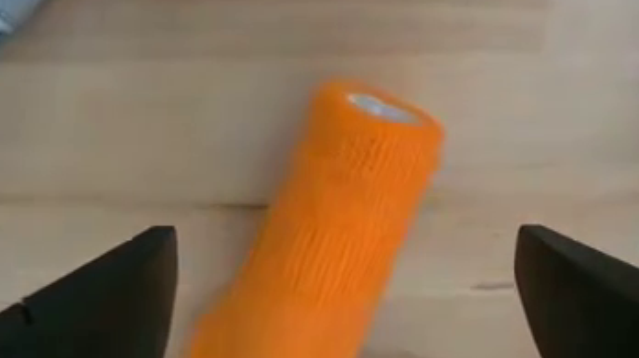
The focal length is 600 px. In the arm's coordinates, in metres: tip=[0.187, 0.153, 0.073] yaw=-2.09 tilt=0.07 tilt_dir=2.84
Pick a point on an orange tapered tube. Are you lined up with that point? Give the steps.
Orange tapered tube: at (318, 261)
Going straight down, the gripper lands at: (338, 119)
Gap right in the image ≈ -0.006 m
Gap up in the image ≈ -0.045 m
Image right, in the arm's axes = (cos(yaw), sin(yaw)) = (cos(-2.09), sin(-2.09)) = (-0.496, -0.868)
Image up, in the arm's axes = (-sin(yaw), cos(yaw)) = (0.868, -0.496)
Move = gap right × image right + gap up × image up = -0.006 × (-0.496, -0.868) + (-0.045) × (0.868, -0.496) = (-0.036, 0.028) m
Goal = tip + move = (0.187, 0.153) + (-0.036, 0.028) = (0.151, 0.181) m
Distance to move = √((-0.036)² + 0.028²) = 0.046 m
Lined up (within 0.02 m)? 0.046 ≥ 0.02, so no
